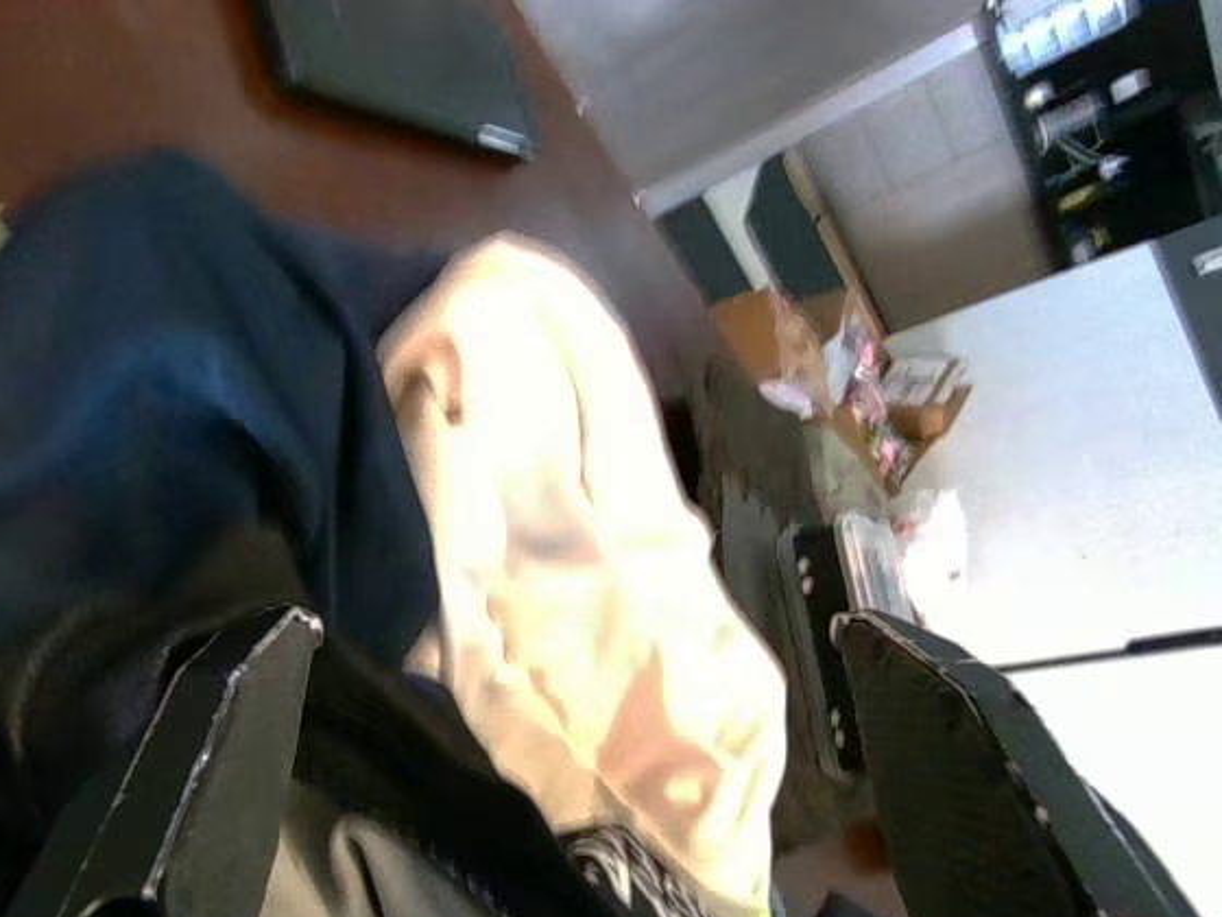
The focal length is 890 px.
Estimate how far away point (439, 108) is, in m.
0.39
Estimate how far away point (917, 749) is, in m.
0.09
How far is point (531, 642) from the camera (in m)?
0.24
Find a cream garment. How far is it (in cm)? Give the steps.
Position in the image: (603, 667)
Edge pixels: (424, 295), (696, 886)
Apparent size = √((696 − 424)² + (886 − 295)²) = 651 px
Physical size ≈ 17.9 cm
Depth = focal length × physical size ÷ apparent size = 890 × 17.9 ÷ 651 = 24.5 cm
